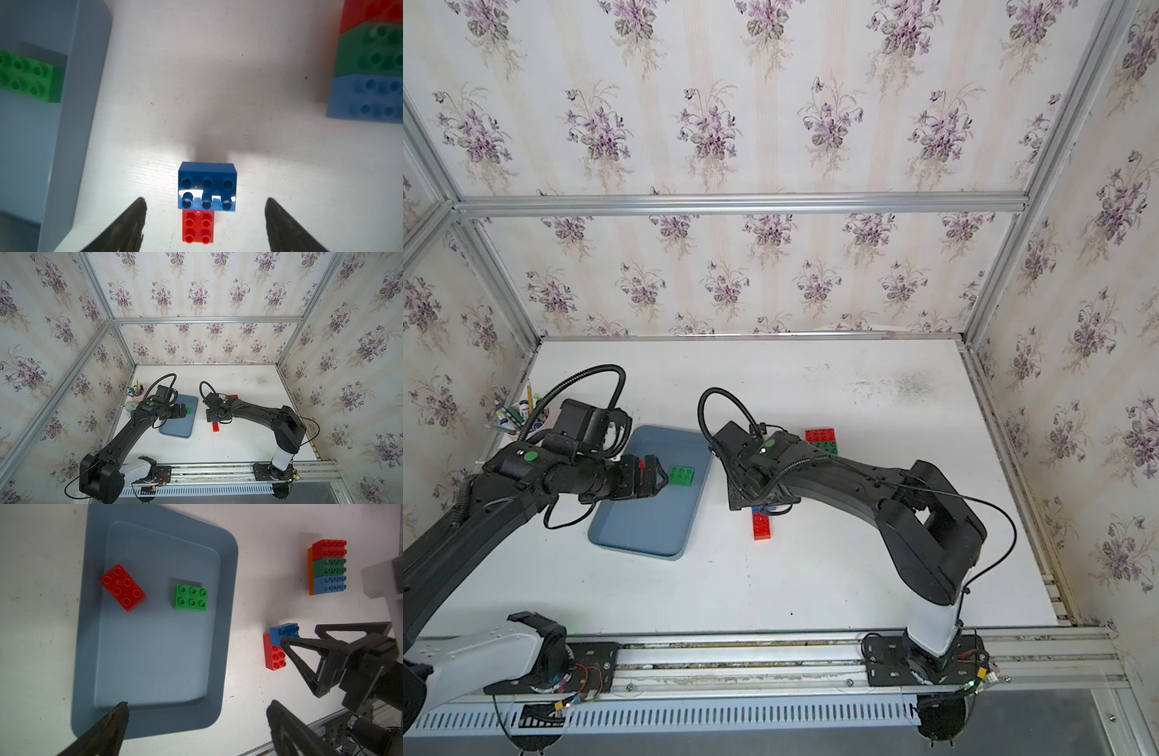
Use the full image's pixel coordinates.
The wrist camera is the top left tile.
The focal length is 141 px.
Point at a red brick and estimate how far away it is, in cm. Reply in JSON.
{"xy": [198, 227], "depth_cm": 14.0}
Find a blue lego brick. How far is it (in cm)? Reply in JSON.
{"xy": [207, 187], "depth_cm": 11.1}
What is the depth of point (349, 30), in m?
0.106
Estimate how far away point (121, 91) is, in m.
0.142
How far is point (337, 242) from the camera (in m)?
0.157
